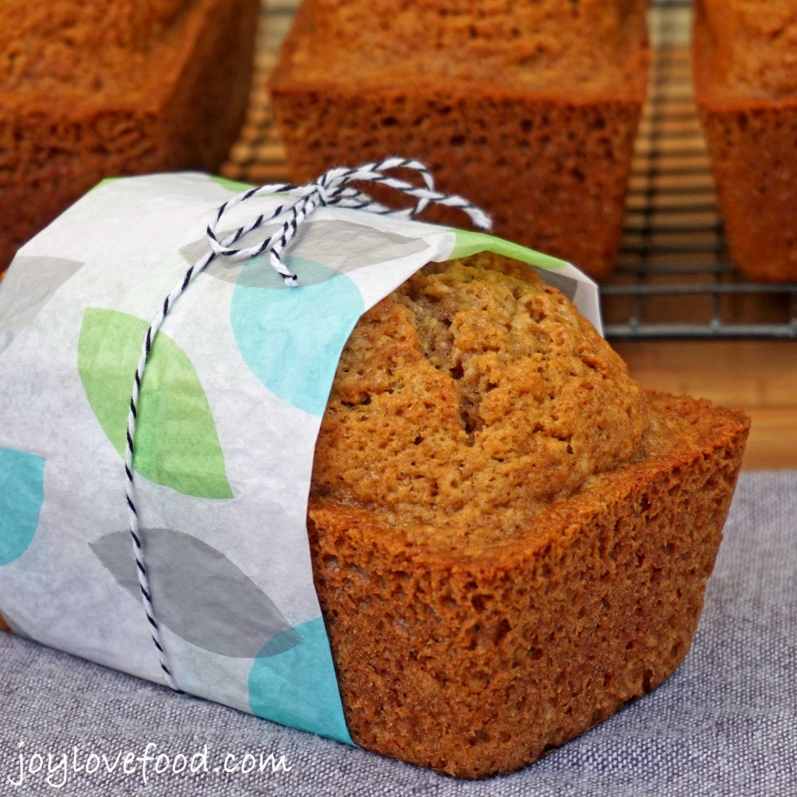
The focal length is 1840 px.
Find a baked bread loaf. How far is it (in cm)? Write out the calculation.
Position in the image: (503, 521)
Opposite edges: (496, 772), (511, 262)
Apparent size = √((511 − 496)² + (772 − 262)²) = 510 px
True size ≈ 10.3 cm
Depth = focal length × true size / apparent size = 1840 × 10.3 / 510 = 37.2 cm
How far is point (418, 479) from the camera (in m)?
0.367
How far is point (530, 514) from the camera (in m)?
0.364
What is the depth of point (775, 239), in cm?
53.3
